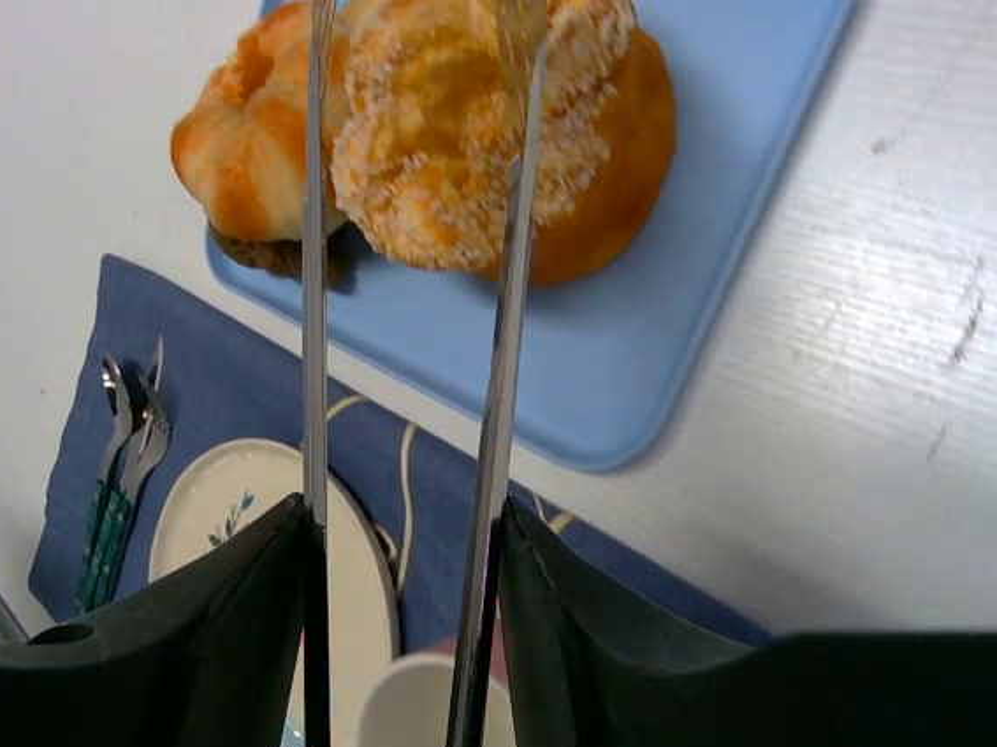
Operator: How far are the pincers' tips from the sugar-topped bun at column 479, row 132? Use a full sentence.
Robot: The sugar-topped bun at column 479, row 132 is located 0.162 m from the end effector's fingertips.
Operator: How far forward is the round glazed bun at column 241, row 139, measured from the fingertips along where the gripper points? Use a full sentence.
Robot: Counting only the direction the gripper points, the round glazed bun at column 241, row 139 is ahead of the jaw tips by 0.201 m.
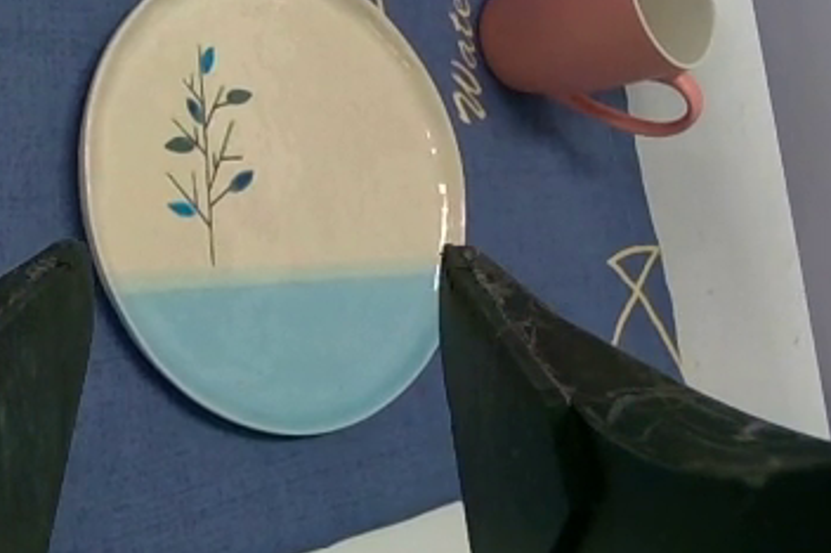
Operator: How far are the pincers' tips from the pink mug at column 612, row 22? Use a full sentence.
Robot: The pink mug at column 612, row 22 is located 0.349 m from the end effector's fingertips.
